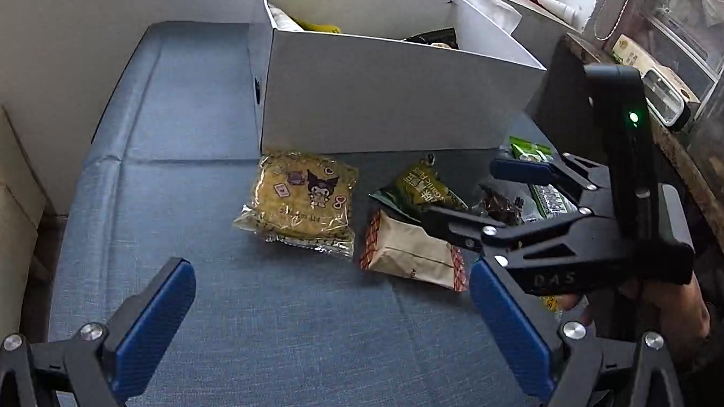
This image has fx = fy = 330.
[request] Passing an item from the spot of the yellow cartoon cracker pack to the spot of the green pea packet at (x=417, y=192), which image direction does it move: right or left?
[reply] Right.
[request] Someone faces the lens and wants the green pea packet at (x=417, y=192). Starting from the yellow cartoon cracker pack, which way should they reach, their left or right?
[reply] Left.
